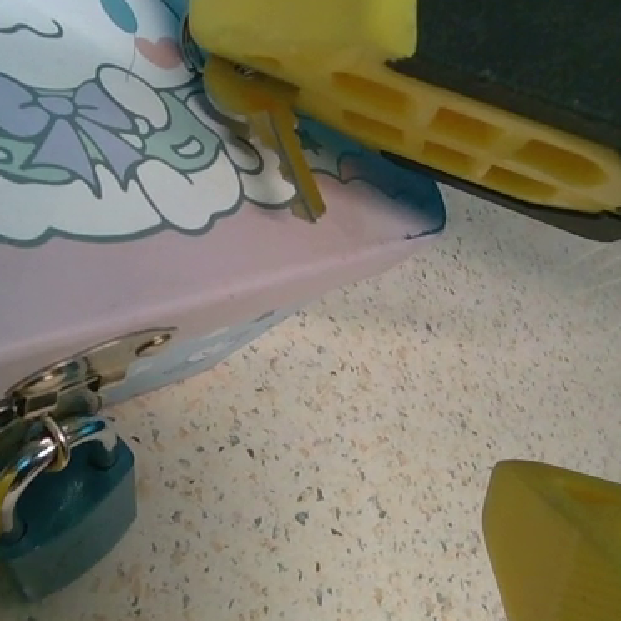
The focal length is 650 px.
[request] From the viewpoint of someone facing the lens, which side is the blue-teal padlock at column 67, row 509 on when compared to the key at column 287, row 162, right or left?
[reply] right
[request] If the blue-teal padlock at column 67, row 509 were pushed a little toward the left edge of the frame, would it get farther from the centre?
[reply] yes
